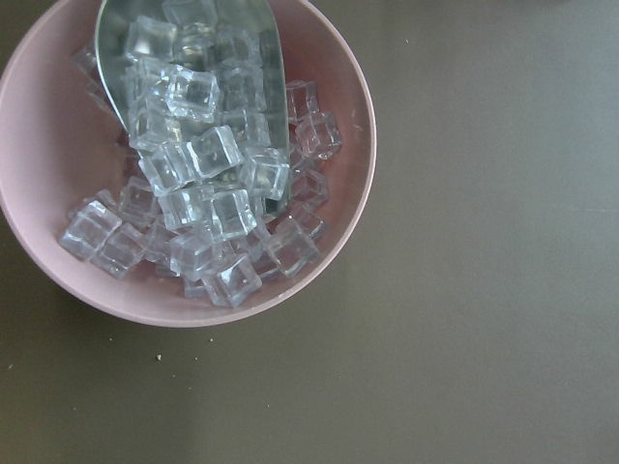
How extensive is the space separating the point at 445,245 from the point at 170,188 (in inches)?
8.17

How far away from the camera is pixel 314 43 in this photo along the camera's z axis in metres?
0.26

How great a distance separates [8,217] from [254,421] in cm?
20.2

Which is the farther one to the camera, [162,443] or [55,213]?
[162,443]

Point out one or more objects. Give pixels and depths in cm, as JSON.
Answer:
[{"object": "pink ice bowl", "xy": [48, 155], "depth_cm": 26.0}]

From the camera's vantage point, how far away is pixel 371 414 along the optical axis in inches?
12.72

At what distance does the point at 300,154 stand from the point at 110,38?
0.12 meters

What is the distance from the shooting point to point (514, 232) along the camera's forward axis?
34.9cm

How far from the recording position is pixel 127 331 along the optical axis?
0.31 meters

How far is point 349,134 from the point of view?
0.27m

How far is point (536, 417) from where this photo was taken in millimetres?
335

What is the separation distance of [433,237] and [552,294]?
104mm

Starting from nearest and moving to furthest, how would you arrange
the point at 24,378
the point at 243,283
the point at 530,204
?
1. the point at 243,283
2. the point at 24,378
3. the point at 530,204

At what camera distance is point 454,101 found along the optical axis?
35.5 centimetres

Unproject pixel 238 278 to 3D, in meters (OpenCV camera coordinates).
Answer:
(-0.040, 0.027, 0.247)

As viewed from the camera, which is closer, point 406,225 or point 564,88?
point 406,225

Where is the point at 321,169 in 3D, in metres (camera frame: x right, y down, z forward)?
(0.007, -0.041, 0.299)

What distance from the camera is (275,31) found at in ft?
0.77
